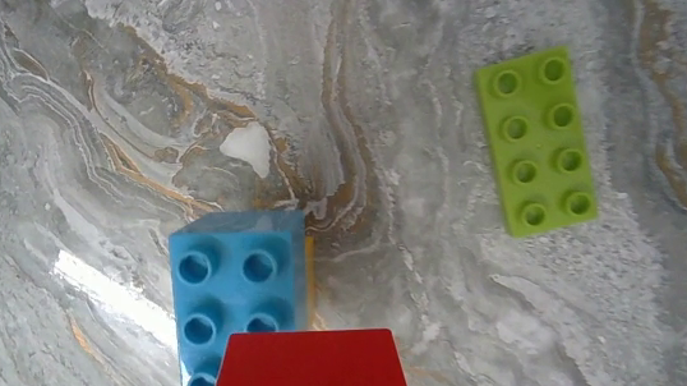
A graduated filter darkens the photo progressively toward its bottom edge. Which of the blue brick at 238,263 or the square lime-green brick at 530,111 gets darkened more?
The blue brick
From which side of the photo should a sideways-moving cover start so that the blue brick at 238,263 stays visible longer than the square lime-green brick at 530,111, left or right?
Right
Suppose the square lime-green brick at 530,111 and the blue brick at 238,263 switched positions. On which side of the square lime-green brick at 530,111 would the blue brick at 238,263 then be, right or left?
Right
